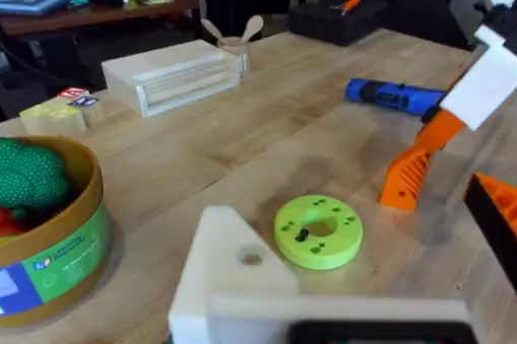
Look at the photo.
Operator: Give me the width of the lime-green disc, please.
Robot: 8.8 cm.
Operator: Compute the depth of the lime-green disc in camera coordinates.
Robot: 35.6 cm.
